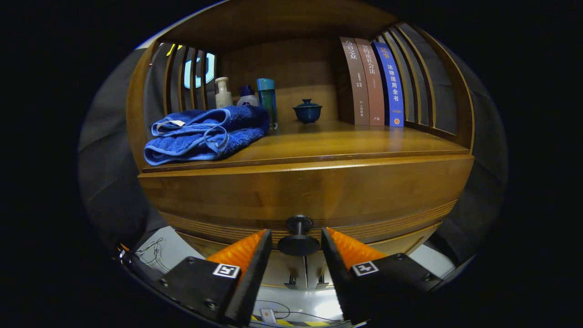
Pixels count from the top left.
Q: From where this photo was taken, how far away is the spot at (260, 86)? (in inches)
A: Estimated at 10.9 inches.
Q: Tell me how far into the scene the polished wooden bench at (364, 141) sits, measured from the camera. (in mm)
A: Approximately 157 millimetres.
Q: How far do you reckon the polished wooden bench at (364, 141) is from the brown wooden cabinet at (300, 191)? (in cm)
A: Roughly 10.2 centimetres.
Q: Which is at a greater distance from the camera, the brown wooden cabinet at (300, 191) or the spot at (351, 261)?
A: The brown wooden cabinet at (300, 191) is the farther one.
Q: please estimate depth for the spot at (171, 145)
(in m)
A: Approximately 0.145 metres.
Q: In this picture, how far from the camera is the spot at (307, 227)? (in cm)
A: That's 13.3 centimetres.
